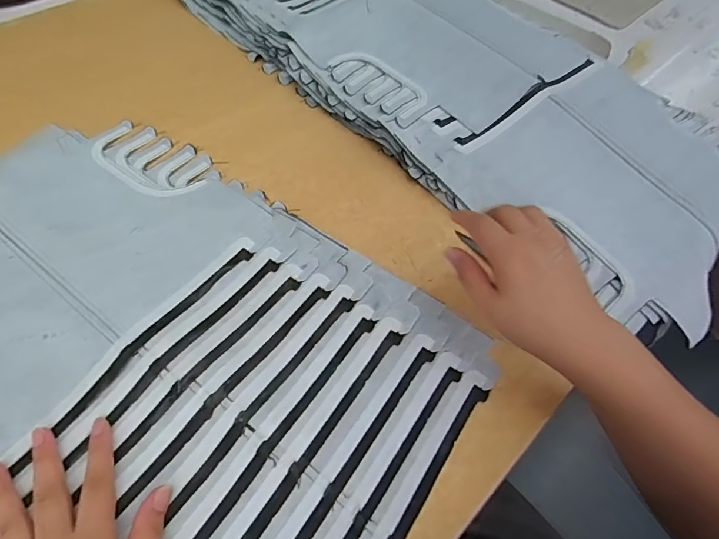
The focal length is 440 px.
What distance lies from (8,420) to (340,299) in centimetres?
26.9

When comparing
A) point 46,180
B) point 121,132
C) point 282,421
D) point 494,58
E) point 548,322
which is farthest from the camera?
point 494,58

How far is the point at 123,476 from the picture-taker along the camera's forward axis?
305mm

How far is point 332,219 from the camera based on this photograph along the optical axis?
1.474 ft

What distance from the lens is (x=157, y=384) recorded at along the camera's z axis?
335 millimetres

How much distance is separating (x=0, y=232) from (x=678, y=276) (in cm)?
64.5

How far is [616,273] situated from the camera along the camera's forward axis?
435 millimetres

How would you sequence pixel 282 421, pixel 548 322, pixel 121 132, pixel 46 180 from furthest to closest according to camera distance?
pixel 121 132 > pixel 46 180 > pixel 282 421 > pixel 548 322

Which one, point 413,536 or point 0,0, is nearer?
point 413,536

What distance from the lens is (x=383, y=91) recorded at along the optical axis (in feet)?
1.69

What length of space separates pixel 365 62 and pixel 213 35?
0.758ft

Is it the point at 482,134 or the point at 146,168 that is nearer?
the point at 146,168

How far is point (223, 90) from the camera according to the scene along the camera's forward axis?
0.54m

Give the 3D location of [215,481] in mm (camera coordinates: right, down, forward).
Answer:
(-104, 151, 316)

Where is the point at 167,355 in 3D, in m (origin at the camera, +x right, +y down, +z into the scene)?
(-0.153, 0.068, 0.341)

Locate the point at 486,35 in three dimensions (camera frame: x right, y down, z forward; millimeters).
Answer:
(193, -361, 666)

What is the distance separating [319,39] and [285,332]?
392 millimetres

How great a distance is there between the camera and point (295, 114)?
515 millimetres

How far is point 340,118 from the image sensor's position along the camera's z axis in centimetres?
51.9

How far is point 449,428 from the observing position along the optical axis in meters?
0.36

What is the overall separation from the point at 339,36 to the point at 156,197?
0.32 metres

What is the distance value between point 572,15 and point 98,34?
73.0 centimetres

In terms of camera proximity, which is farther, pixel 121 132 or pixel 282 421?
pixel 121 132
